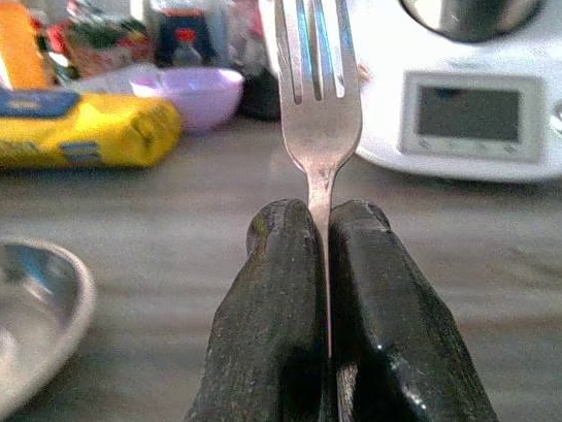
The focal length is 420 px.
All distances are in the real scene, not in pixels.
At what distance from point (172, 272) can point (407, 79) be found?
0.276m

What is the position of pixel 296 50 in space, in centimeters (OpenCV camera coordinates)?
(0.4, -4.7, 12.1)

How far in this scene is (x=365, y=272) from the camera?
6.8cm

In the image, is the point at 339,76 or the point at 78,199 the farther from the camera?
the point at 78,199

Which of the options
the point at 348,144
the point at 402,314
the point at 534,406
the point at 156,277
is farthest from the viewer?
the point at 156,277

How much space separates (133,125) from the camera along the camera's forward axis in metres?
0.381

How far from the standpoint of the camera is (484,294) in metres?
0.252

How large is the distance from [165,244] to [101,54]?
0.366m

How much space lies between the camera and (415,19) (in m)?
0.421

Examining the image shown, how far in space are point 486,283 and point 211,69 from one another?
45.4cm

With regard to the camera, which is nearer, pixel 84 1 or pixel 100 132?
pixel 100 132

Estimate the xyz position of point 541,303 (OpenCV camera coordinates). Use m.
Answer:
(0.155, 0.055, 0.245)

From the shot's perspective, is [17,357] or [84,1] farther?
[84,1]

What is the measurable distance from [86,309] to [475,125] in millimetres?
337

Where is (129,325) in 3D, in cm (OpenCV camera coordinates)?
(-8.3, 6.2, 22.9)

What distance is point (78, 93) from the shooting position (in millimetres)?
439

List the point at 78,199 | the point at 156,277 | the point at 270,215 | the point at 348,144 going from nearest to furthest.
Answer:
the point at 270,215, the point at 348,144, the point at 156,277, the point at 78,199

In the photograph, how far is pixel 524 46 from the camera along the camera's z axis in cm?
37.6

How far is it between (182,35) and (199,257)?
418mm

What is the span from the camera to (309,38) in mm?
120

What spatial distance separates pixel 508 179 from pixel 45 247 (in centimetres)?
35.4

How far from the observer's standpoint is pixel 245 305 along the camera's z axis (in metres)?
0.063

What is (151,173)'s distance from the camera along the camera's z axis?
0.412 metres
